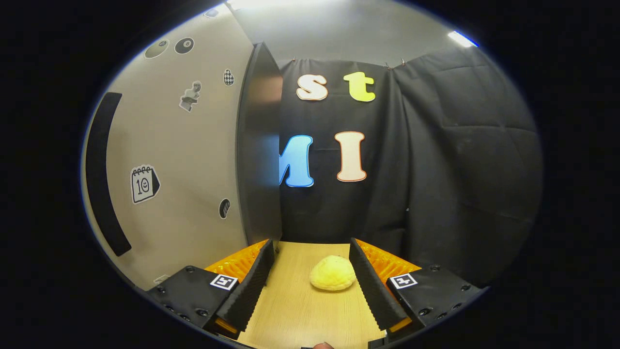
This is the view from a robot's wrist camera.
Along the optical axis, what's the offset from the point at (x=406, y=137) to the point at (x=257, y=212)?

roughly -0.322 m

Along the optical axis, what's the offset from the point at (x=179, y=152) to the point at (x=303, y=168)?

roughly 0.677 m

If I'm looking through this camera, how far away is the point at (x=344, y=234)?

roughly 0.872 m

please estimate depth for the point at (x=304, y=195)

roughly 0.851 m

